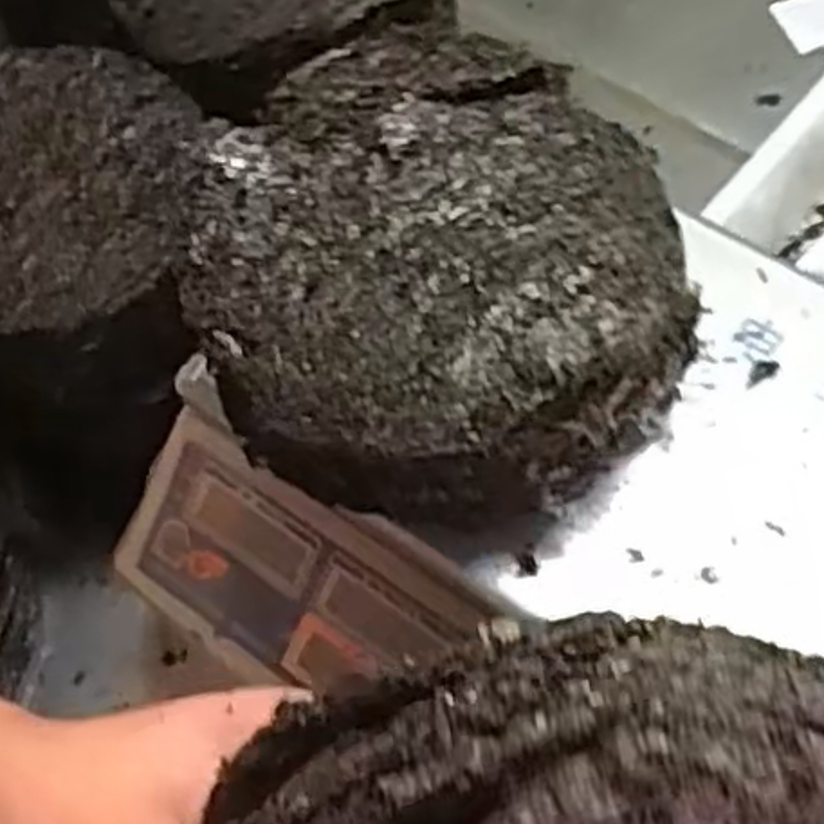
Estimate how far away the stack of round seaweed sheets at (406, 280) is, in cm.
50.2
